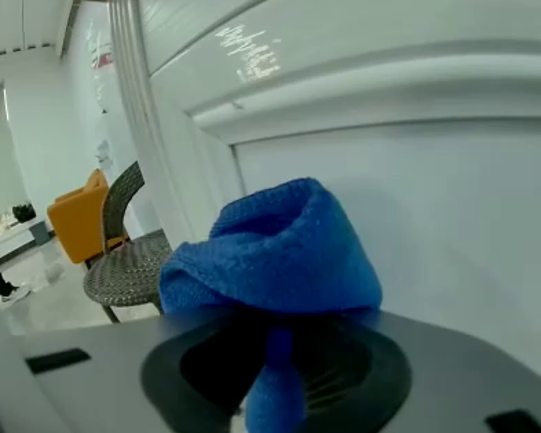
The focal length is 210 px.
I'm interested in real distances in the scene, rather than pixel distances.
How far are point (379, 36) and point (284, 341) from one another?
0.128 m

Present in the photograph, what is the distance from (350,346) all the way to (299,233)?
44 millimetres

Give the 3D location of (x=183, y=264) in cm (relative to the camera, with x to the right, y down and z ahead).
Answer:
(-3.9, 2.2, 9.1)

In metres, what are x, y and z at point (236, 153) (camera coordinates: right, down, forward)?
(-0.016, -0.028, 0.092)

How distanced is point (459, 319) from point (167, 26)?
19.7 cm

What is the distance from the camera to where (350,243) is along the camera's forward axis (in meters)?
0.086

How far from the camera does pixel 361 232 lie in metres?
0.078

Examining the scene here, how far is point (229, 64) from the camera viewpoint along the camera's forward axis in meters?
0.068

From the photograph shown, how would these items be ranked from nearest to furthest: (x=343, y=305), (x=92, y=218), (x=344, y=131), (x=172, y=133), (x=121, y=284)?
(x=344, y=131), (x=343, y=305), (x=172, y=133), (x=121, y=284), (x=92, y=218)

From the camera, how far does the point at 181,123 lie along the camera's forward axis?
0.098 m

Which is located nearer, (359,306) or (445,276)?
(445,276)

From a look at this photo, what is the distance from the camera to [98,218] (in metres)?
1.136

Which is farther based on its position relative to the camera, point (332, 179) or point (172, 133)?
point (172, 133)

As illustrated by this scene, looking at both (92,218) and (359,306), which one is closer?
(359,306)

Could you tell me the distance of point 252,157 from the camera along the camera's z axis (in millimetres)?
88

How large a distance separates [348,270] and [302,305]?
25mm

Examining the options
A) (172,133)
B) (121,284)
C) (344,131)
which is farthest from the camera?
(121,284)

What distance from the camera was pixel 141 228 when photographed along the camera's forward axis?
86.2cm

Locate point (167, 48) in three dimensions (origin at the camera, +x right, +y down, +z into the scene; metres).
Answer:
(-0.054, -0.083, 0.080)

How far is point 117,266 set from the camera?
45.8 centimetres

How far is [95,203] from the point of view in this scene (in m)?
1.114

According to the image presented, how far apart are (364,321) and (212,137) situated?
0.101m

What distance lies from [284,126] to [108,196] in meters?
0.781
